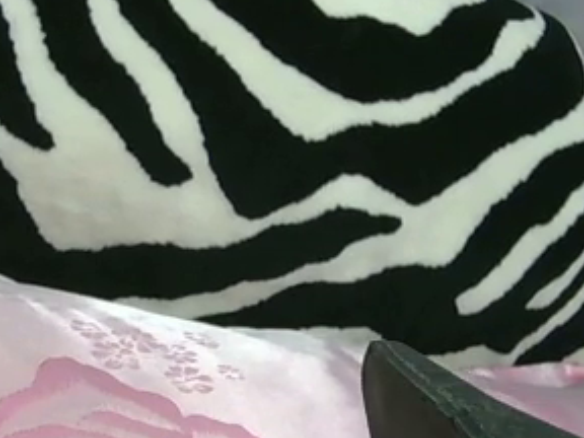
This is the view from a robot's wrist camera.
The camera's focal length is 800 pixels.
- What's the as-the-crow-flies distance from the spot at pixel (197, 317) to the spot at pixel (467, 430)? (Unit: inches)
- 16.0 inches.
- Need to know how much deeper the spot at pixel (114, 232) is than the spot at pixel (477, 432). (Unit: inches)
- 13.1 inches.
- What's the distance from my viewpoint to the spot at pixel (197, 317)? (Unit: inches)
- 19.5 inches.
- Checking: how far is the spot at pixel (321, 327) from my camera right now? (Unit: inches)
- 21.2 inches.
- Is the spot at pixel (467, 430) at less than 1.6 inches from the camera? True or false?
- False.
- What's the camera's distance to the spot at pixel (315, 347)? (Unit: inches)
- 14.3 inches.
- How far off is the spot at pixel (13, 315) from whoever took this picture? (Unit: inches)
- 11.1 inches.
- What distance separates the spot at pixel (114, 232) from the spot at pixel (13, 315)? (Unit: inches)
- 6.0 inches.
